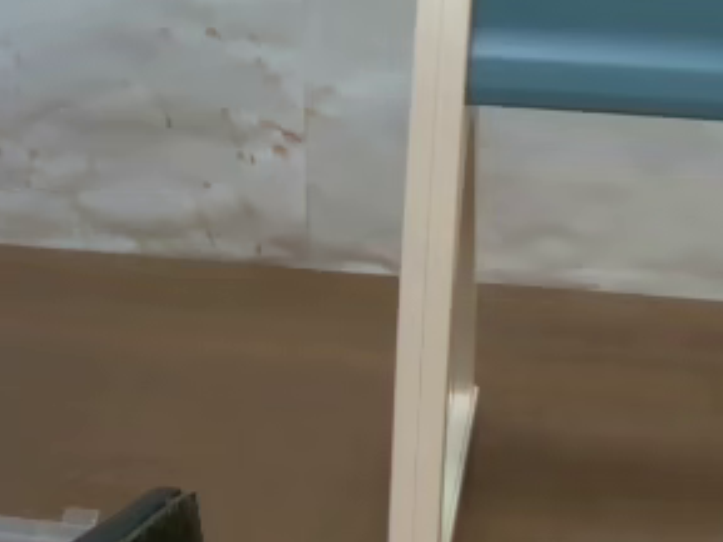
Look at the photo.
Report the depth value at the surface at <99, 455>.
Approx. 473 mm.
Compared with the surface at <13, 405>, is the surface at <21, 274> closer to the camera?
No.
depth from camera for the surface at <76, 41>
Approx. 668 mm.
